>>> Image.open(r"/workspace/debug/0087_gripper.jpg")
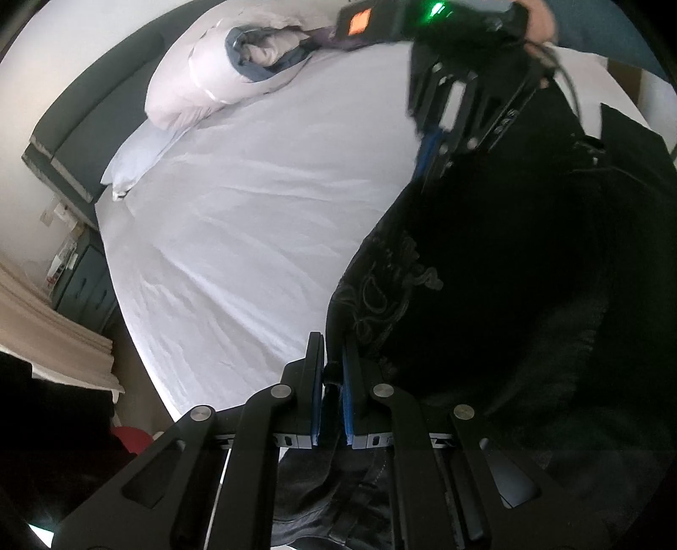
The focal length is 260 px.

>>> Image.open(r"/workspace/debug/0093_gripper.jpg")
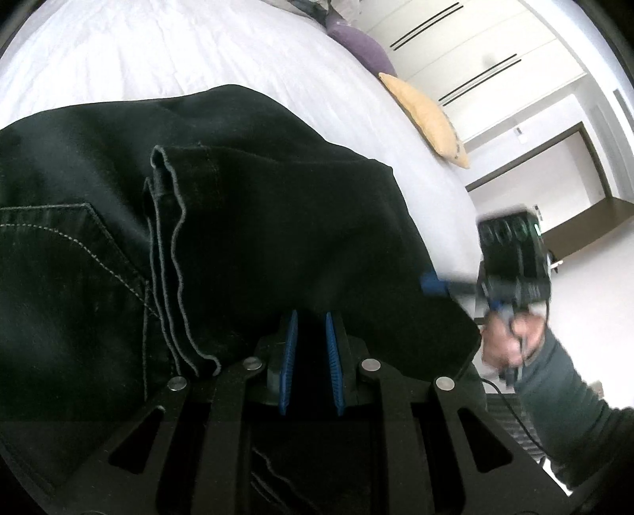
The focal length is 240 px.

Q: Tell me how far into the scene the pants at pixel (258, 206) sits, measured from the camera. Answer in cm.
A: Approx. 11.5 centimeters
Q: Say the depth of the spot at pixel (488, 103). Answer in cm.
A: Approx. 127.2 centimeters
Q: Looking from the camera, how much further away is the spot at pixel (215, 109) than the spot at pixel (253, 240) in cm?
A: Approx. 2.3 centimeters
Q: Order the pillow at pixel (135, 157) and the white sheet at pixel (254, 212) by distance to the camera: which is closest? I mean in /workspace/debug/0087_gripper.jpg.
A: The white sheet
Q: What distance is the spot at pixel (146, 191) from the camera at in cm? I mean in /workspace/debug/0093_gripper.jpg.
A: Approx. 9.4 centimeters
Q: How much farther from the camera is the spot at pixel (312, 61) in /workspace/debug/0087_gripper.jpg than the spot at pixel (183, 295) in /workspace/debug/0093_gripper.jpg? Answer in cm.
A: 61.3 centimeters
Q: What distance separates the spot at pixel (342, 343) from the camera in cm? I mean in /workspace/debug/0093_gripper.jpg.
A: Approx. 9.2 centimeters
